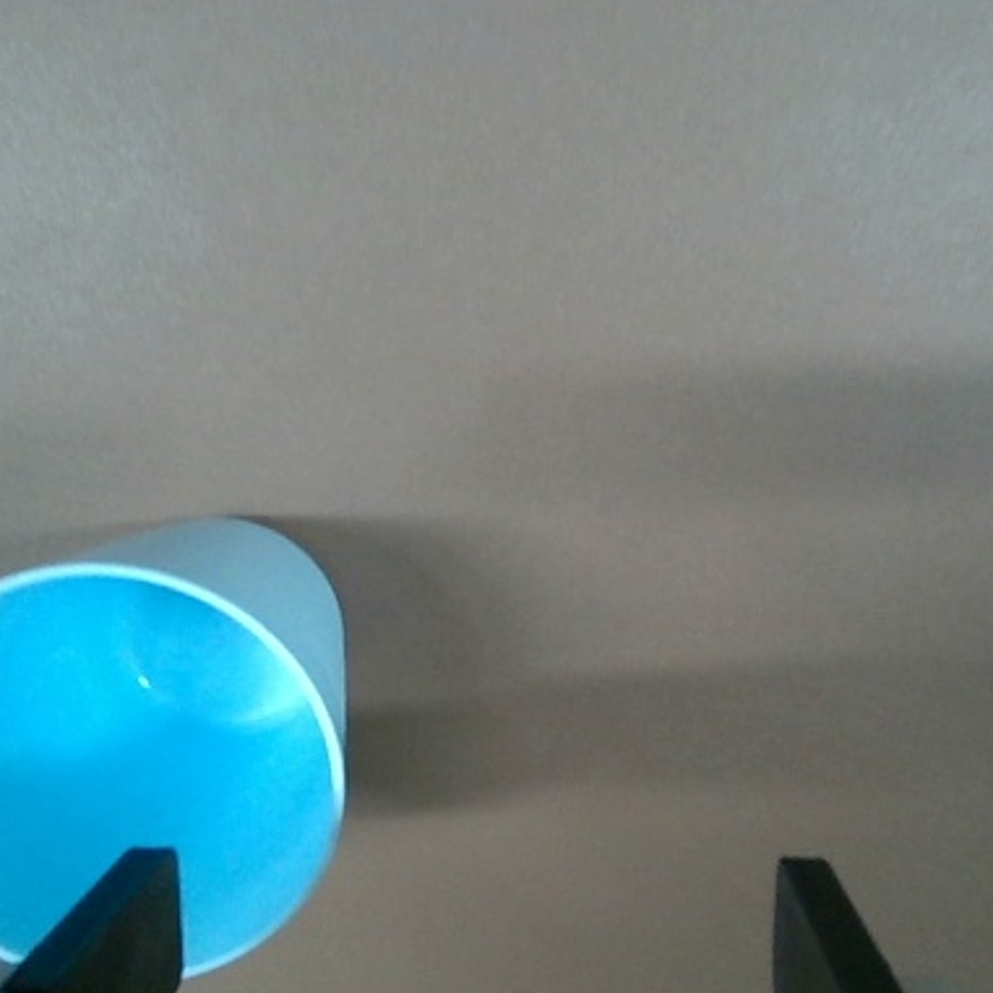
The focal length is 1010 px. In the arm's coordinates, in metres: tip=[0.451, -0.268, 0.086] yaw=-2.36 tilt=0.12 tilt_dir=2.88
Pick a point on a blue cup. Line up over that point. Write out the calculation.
Blue cup: pixel (110, 762)
Going straight down, the gripper lands at: (478, 708)
Offset right in the picture ≈ -0.078 m
Offset up in the picture ≈ 0.004 m
Picture right, in the arm's axes = (cos(yaw), sin(yaw)) = (cos(-2.36), sin(-2.36)) = (-0.710, -0.704)
Picture up, in the arm's axes = (-sin(yaw), cos(yaw)) = (0.704, -0.710)
Move = offset right × picture right + offset up × picture up = -0.078 × (-0.710, -0.704) + 0.004 × (0.704, -0.710) = (0.058, 0.052) m
Target = tip + move = (0.451, -0.268) + (0.058, 0.052) = (0.509, -0.216) m
Distance to move = √(0.058² + 0.052²) = 0.078 m
Lined up already (within 0.02 m)? 0.078 ≥ 0.02, so no
